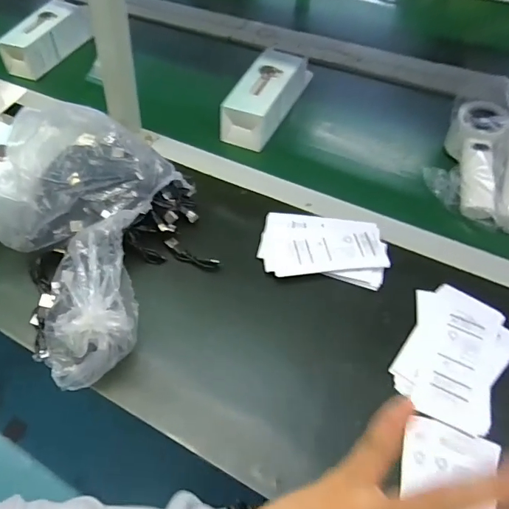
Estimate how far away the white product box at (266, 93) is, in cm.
66.2
